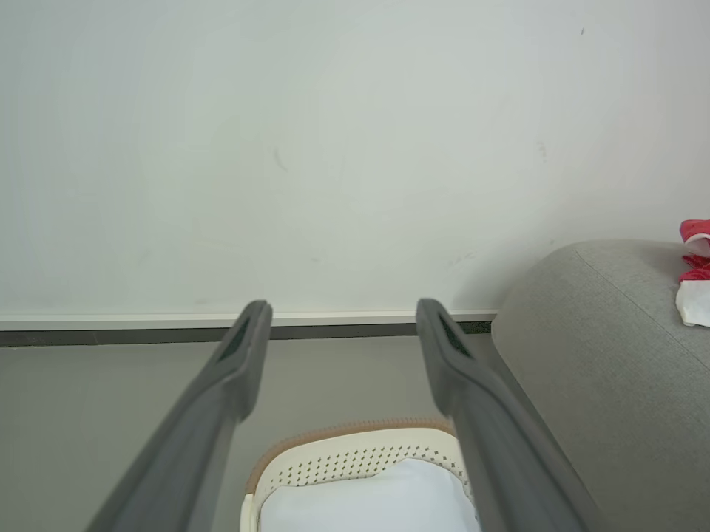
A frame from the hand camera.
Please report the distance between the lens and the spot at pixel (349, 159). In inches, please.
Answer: Roughly 22.0in from the viewpoint.
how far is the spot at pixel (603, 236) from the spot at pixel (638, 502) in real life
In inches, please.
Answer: They're about 21.2in apart.
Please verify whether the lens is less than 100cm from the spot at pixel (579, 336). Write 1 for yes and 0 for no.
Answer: 1
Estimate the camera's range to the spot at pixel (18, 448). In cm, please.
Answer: That's 47.3cm.
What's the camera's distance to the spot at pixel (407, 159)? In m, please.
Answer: 0.582m.
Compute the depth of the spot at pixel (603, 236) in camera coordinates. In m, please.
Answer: It's roughly 0.788m from the lens.
